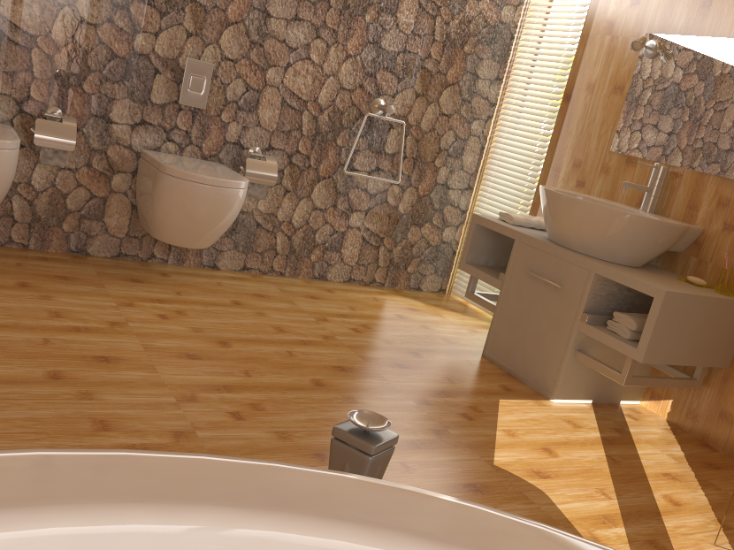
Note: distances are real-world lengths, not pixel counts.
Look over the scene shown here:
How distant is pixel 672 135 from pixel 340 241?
166 centimetres

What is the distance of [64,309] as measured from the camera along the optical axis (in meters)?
2.76

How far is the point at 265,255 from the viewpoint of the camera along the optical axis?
3.87 m

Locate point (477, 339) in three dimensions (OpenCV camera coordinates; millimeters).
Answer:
(518, 306, 3674)

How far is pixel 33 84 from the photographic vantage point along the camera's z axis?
317 cm

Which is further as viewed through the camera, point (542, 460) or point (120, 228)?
point (120, 228)

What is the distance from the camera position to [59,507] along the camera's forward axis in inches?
16.2

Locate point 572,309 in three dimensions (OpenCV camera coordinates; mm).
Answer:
(789, 134, 2993)

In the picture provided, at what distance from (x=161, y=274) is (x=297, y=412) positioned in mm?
1388

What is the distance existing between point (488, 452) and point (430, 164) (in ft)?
6.86

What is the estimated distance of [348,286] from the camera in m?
4.10

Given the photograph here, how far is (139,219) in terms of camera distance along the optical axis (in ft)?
11.6

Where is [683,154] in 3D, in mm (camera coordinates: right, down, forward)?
(1301, -496, 3222)

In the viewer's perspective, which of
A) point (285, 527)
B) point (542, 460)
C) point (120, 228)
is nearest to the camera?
point (285, 527)

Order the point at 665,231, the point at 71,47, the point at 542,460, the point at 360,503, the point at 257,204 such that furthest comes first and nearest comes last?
1. the point at 257,204
2. the point at 71,47
3. the point at 665,231
4. the point at 542,460
5. the point at 360,503

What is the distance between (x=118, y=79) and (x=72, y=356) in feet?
4.69

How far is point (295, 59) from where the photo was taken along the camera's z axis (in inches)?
144

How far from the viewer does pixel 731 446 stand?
9.52 ft

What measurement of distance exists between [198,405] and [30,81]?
170cm

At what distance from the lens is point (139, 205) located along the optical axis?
3447 mm

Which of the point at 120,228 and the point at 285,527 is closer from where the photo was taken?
the point at 285,527

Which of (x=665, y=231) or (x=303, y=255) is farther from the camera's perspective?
(x=303, y=255)

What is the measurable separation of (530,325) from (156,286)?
156cm
